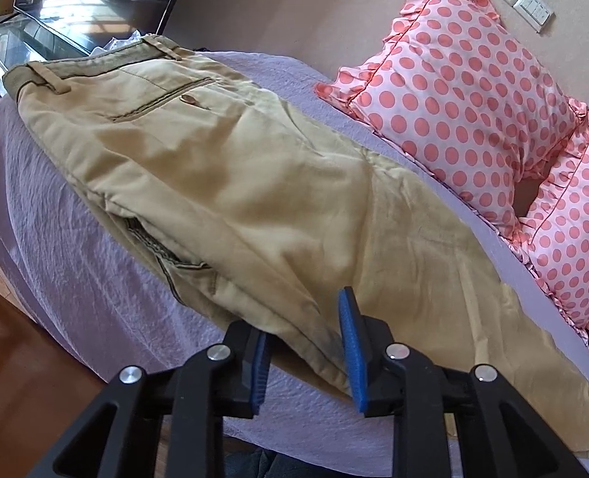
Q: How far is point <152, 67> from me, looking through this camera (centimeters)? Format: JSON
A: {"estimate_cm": 19.0}
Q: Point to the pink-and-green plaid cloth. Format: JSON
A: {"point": null}
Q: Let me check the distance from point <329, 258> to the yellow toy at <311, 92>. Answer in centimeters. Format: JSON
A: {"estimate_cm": null}
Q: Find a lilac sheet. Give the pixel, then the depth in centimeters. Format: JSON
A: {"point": [70, 267], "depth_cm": 14.4}
